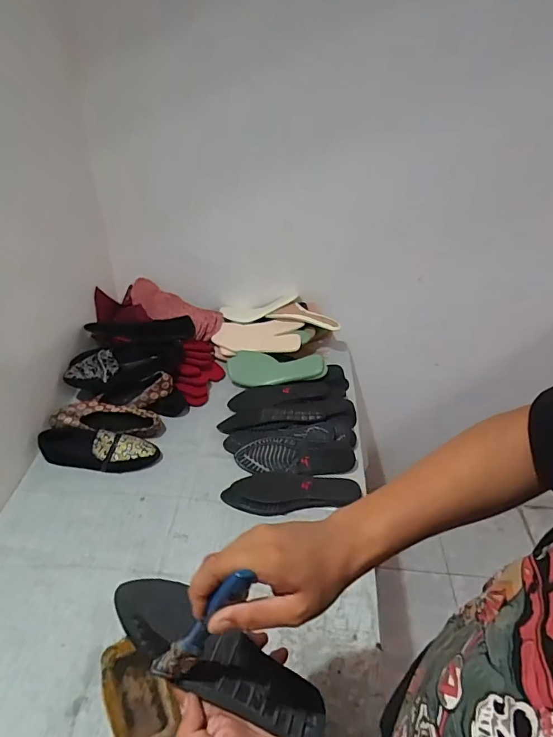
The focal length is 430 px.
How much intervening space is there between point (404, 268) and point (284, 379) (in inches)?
17.60

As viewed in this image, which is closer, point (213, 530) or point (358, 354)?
point (213, 530)

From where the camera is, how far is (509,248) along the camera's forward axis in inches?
45.95

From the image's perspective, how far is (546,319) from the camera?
140.1cm

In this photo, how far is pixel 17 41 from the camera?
92.3 cm

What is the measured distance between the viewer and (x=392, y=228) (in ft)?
3.371

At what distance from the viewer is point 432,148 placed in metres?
0.763

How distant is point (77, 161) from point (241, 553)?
3.502 ft

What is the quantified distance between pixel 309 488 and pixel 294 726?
44.5cm

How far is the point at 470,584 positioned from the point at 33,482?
142.4 centimetres

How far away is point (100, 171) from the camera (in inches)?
41.72

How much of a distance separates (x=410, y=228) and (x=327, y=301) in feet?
1.116

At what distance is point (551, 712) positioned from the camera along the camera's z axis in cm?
22.9

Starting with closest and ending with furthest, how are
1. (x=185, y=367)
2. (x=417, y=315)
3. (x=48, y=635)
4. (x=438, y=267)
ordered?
(x=48, y=635)
(x=185, y=367)
(x=438, y=267)
(x=417, y=315)

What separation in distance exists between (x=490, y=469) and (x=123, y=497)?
2.260ft

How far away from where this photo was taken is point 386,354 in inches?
57.34

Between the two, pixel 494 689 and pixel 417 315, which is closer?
pixel 494 689

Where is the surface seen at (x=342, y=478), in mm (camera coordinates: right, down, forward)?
(133, 220, 870)

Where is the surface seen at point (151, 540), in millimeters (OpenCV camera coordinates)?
(-226, 310, 781)

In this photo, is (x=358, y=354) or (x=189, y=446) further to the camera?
(x=358, y=354)

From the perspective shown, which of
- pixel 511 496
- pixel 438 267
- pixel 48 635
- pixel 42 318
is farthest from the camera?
pixel 438 267

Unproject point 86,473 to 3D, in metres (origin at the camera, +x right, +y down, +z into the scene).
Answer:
(-0.391, 0.216, 0.892)

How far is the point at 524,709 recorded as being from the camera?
245 millimetres
